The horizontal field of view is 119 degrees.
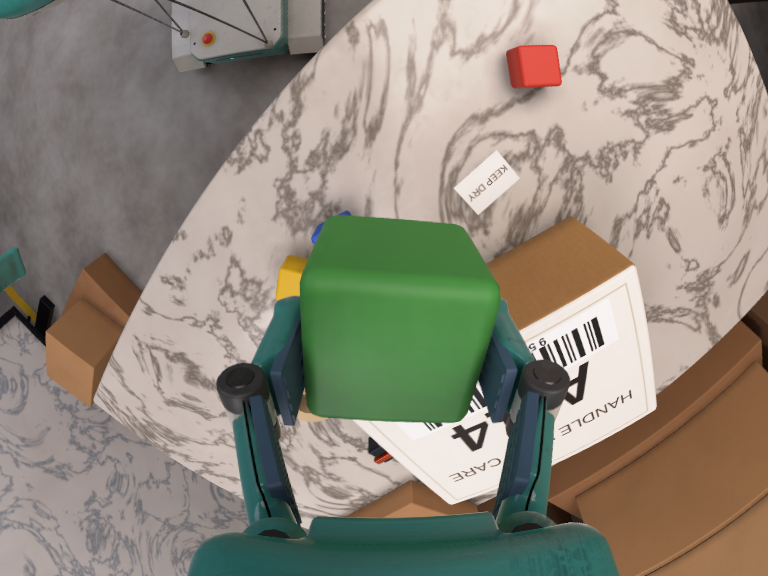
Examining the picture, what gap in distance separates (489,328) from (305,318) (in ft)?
0.179

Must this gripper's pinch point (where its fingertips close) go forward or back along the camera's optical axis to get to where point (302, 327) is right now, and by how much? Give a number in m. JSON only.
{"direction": "back", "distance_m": 0.026}

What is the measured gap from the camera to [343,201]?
55.7 centimetres

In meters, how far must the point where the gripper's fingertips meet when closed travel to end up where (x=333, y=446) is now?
0.802

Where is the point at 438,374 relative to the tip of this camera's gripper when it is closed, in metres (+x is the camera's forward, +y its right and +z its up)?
(-0.020, 0.014, -0.009)

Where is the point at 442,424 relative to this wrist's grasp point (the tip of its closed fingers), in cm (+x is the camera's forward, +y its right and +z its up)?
(37.3, 8.2, -17.9)

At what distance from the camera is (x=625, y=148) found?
50.0 cm

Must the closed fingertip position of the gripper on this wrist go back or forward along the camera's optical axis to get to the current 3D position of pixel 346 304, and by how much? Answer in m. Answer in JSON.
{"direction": "back", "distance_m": 0.033}

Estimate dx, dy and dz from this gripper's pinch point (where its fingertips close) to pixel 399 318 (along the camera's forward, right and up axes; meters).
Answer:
(-0.030, 0.001, 0.010)

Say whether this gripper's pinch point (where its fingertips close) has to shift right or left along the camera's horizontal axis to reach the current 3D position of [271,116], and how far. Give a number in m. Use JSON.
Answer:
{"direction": "left", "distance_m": 0.170}

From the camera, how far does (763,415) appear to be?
85.1 centimetres

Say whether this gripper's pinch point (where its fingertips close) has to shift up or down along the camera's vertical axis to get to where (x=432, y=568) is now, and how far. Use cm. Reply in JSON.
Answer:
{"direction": "down", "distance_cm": 2.1}

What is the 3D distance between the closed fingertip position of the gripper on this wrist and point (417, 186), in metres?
0.447

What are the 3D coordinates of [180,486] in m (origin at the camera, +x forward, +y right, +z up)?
(1.581, -1.093, -1.066)

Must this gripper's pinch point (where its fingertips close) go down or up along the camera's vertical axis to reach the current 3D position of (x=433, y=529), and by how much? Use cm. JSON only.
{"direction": "down", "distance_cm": 2.2}

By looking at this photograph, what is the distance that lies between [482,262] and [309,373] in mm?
66

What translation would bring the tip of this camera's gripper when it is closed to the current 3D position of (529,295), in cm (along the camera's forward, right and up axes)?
(33.6, 19.2, 0.9)

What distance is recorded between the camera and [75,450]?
48.59 inches

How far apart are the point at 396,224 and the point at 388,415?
2.79 inches

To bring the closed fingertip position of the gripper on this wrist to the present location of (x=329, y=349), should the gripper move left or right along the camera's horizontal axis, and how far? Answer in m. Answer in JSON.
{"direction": "left", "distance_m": 0.019}
